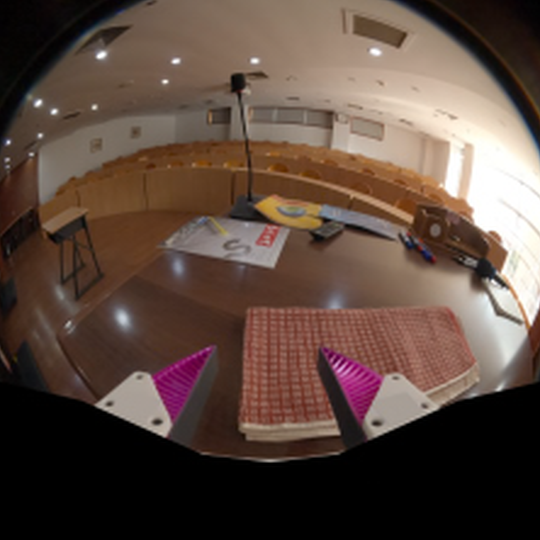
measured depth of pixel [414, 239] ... 59.6 centimetres
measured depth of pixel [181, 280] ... 35.7 centimetres
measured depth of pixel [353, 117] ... 533.2 centimetres
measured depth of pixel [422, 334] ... 25.4 centimetres
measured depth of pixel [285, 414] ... 16.8 centimetres
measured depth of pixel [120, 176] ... 299.0 centimetres
